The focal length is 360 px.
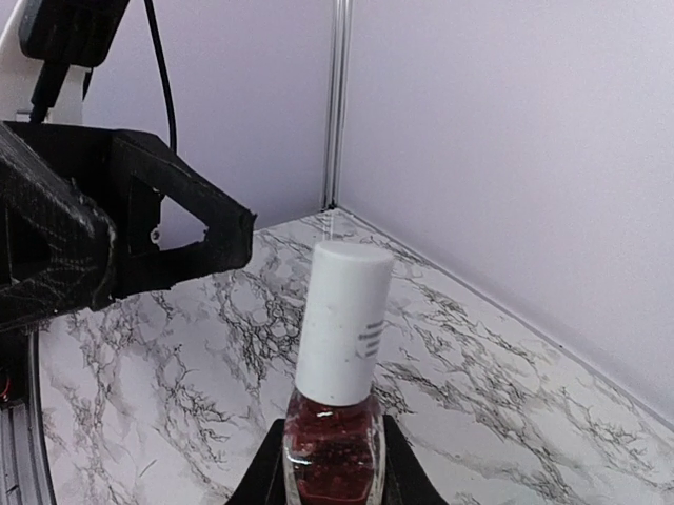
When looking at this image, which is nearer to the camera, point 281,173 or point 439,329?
point 439,329

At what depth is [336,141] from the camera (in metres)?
0.889

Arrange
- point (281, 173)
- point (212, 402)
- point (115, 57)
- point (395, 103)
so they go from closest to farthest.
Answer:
point (212, 402), point (115, 57), point (395, 103), point (281, 173)

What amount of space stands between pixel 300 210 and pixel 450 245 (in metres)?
0.414

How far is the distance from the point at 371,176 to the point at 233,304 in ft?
1.472

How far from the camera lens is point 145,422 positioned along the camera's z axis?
363mm

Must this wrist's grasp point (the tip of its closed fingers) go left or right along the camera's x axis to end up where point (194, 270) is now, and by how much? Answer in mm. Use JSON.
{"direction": "left", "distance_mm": 42}

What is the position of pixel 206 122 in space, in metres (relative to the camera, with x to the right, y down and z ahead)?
(-0.246, -0.258, 0.683)

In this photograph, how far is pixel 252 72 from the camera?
0.693 metres

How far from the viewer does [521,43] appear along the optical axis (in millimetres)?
462

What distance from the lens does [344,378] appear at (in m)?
0.067

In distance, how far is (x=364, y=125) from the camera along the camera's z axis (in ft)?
2.637

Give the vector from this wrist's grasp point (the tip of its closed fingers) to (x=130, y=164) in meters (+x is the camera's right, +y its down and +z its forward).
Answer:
(-0.073, -0.083, 0.023)

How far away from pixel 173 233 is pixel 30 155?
70.2cm

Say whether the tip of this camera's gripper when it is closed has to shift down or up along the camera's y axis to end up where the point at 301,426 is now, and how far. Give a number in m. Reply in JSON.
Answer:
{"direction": "up", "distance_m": 0.016}

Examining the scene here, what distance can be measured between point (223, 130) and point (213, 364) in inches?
19.04

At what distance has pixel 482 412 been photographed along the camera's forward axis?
1.329 feet

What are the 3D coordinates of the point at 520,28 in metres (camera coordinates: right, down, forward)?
(0.310, -0.354, 0.452)

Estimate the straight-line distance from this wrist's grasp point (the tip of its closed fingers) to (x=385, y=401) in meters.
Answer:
0.363

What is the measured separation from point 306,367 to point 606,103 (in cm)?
56.2

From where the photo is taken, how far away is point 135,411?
37.3 centimetres

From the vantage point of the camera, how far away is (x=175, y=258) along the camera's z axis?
0.358 feet

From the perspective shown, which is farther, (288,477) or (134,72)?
(134,72)

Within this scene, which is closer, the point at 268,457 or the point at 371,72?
the point at 268,457

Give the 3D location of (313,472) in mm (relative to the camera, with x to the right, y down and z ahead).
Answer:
(-3, 46, 64)

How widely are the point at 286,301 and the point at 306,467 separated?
0.518 metres

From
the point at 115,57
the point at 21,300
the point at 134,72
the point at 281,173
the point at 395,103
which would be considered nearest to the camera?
the point at 21,300
